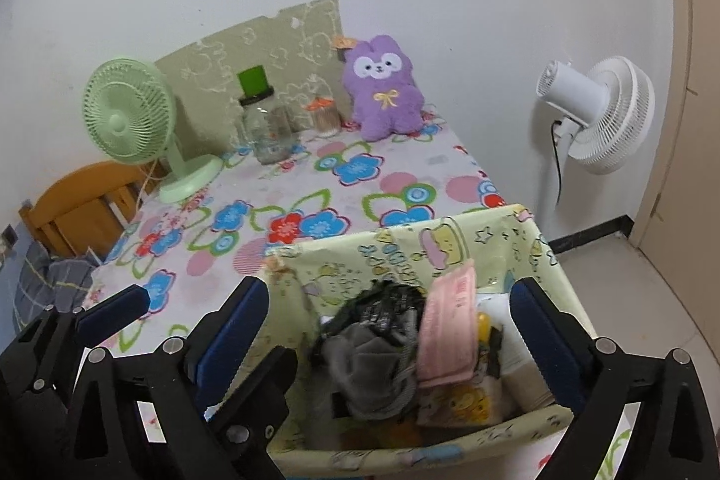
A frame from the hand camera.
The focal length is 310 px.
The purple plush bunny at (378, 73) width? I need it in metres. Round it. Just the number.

0.12

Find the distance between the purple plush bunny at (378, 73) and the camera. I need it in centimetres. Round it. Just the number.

54

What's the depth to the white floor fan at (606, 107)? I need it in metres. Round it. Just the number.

0.52

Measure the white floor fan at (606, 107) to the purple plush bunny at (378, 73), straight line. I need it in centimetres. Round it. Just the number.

48

